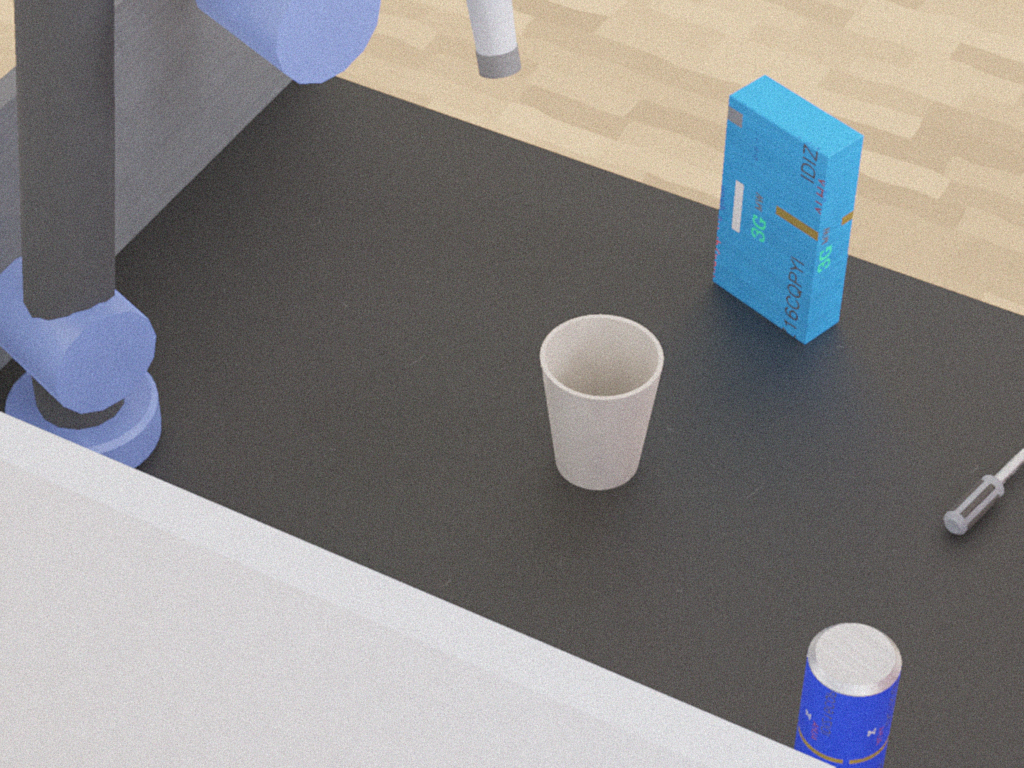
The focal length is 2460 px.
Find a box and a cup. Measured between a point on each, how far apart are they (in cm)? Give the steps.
Box: pixel (786, 207), depth ≈ 171.0 cm
Cup: pixel (600, 424), depth ≈ 161.0 cm
Gap in the image plane ≈ 20.0 cm
Depth gap = 171.0 - 161.0 = 10.0 cm
Straight-line distance = sqrt(gap in the image plane^2 + depth gap^2) = sqrt(20.0^2 + 10.0^2) = 22.4 cm
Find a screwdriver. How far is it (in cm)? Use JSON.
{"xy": [980, 497], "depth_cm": 163.9}
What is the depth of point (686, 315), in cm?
179.2
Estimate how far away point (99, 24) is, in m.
1.461
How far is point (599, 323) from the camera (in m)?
1.648
